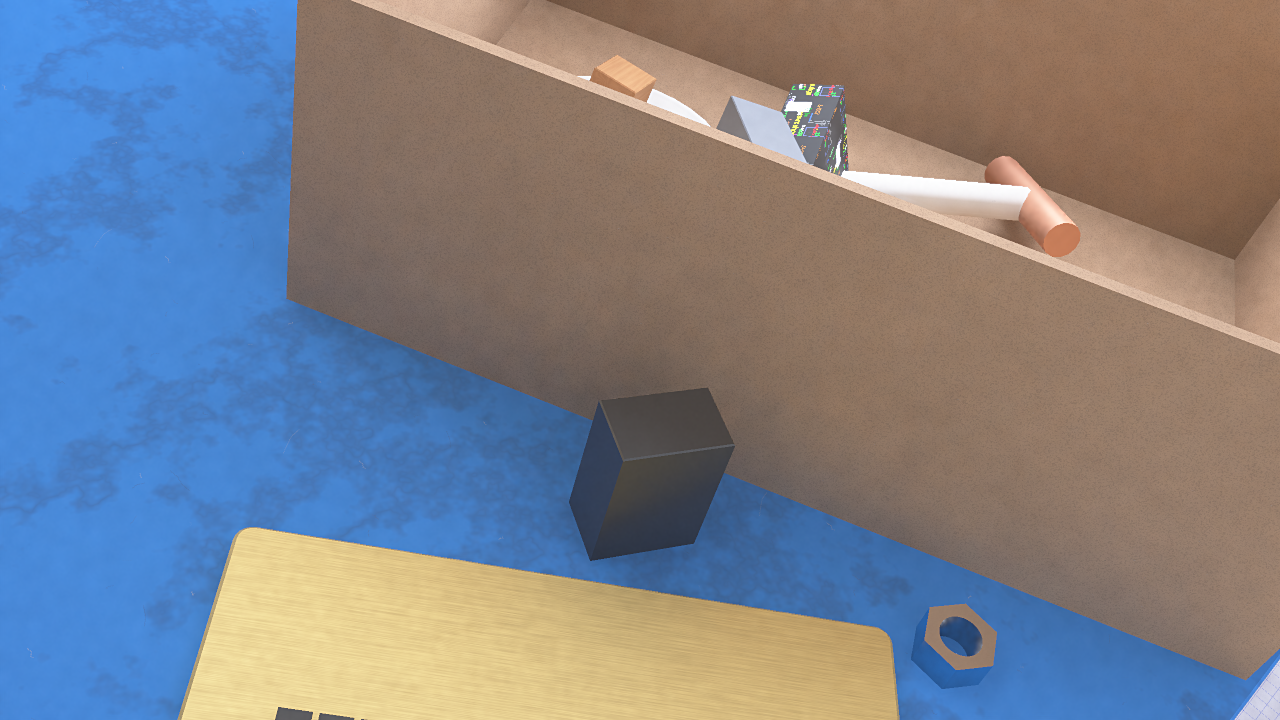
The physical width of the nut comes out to 4.3 cm.
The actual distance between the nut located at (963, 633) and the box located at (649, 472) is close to 20.4 cm.
